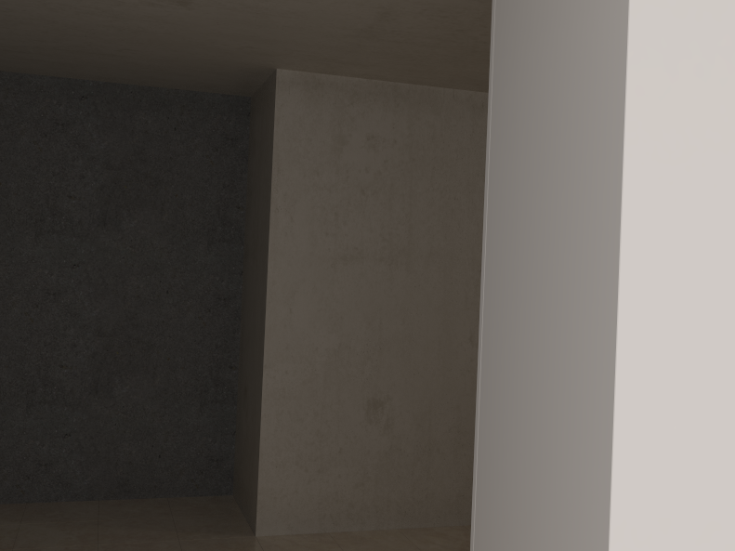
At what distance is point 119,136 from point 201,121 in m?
0.50

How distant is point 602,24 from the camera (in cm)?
167

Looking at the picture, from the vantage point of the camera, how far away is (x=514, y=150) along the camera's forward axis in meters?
2.01

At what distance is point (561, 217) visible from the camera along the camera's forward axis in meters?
1.79

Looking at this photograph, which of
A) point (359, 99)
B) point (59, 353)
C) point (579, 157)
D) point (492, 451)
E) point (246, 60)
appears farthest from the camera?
point (59, 353)

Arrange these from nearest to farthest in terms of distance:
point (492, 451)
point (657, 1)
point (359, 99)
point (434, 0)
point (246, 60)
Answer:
1. point (657, 1)
2. point (492, 451)
3. point (434, 0)
4. point (246, 60)
5. point (359, 99)

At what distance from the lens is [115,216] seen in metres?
4.91

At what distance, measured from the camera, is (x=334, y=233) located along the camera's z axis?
4.50 m

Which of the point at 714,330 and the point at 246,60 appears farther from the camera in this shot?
the point at 246,60

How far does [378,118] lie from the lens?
15.0 feet

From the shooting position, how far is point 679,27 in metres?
1.62

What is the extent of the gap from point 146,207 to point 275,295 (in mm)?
1138

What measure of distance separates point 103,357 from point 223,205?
1.16m

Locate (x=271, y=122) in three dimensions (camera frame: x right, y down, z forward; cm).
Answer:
(-52, -83, 445)

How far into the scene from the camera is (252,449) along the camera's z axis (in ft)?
15.1

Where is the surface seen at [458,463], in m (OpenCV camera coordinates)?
(0.52, 1.07, 4.75)

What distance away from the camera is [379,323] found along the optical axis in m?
4.59

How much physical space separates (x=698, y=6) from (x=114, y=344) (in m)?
4.05

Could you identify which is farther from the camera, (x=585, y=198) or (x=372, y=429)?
(x=372, y=429)

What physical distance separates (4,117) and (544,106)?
382 cm

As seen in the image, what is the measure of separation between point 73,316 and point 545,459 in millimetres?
3705

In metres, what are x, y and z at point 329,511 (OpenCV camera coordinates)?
(-0.21, 1.29, 4.52)

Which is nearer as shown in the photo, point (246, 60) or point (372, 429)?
point (246, 60)
